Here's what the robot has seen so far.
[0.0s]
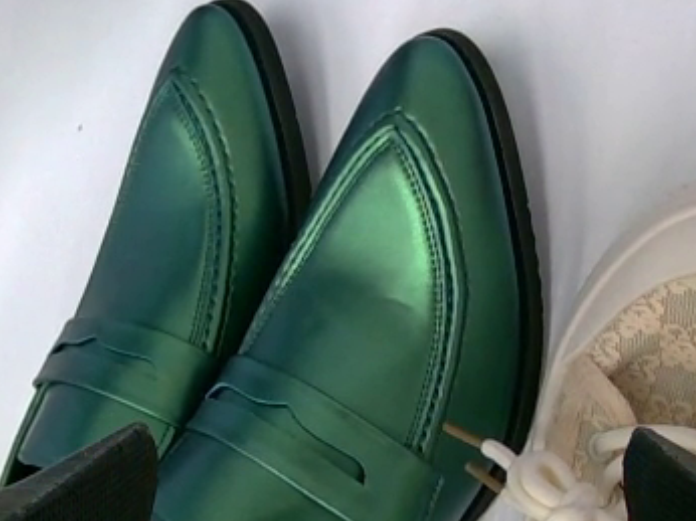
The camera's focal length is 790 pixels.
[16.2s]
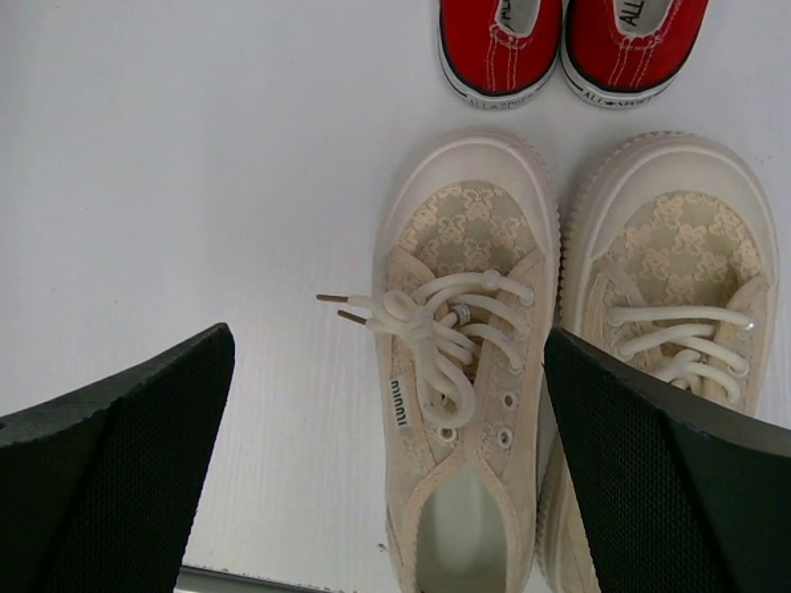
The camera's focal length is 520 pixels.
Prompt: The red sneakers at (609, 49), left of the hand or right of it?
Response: Right

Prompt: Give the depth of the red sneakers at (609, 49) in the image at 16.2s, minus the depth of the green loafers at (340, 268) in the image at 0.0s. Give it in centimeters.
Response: -4.1 cm

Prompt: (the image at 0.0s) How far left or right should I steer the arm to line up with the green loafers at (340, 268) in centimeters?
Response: Left 1.8 cm

